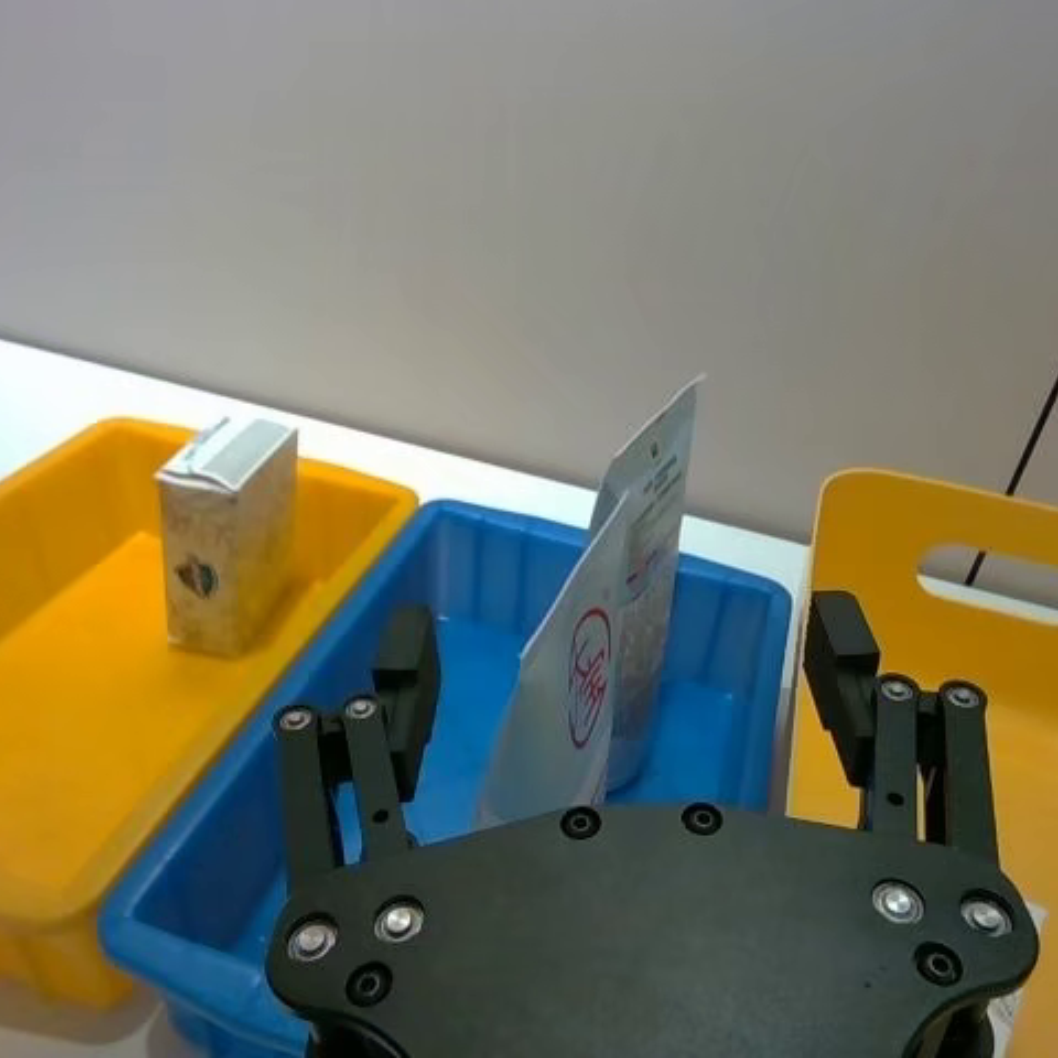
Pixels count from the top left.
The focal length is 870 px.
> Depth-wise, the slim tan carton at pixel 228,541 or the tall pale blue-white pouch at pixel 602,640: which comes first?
the tall pale blue-white pouch
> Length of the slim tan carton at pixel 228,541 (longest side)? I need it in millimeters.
106 mm
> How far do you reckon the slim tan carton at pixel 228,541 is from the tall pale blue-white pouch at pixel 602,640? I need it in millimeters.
181 mm
